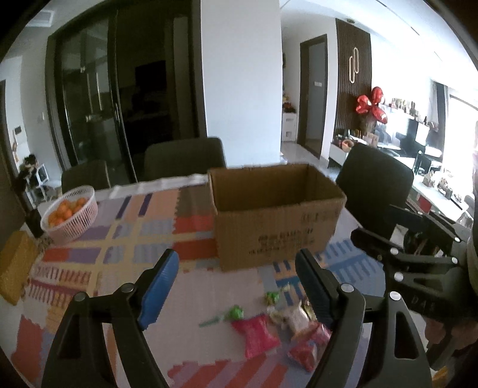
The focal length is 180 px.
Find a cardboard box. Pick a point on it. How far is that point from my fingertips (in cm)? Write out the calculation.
Where the fingertips would meet: at (236, 250), depth ≈ 13.1 cm
Cardboard box: at (271, 212), depth ≈ 26.6 cm
Ahead = object depth - fingertip depth = 26.6 - 13.1 = 13.5 cm
Right of the fingertips ≈ 5.1 cm
Down from the fingertips ≈ -2.2 cm
Distance = sqrt(ahead^2 + right^2 + down^2) = sqrt(13.5^2 + 5.1^2 + (-2.2)^2) = 14.6 cm
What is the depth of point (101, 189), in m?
0.681
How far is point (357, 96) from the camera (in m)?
1.876
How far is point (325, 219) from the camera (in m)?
0.299
